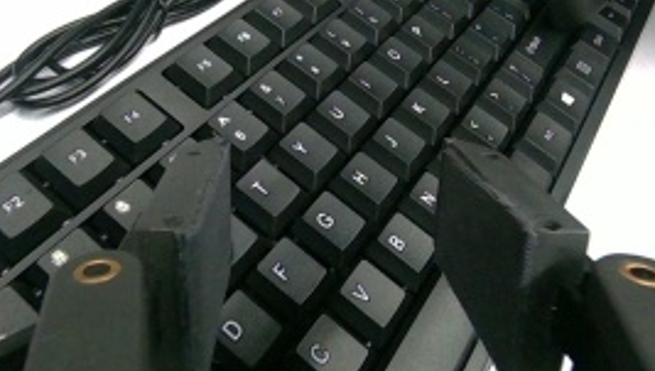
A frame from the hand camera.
Range to point <580, 163> in cm? Round it. Return JSON.
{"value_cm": 20}
What's the camera depth reading for point <248, 234> in cm? Round it. Return JSON.
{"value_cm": 14}
What distance is point <555, 237> from the camera at in cm? Round it. Return JSON.
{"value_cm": 7}
Distance between point <393, 197> and point <158, 89> please
Report lengths in cm. Round it. Return JSON.
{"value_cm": 8}
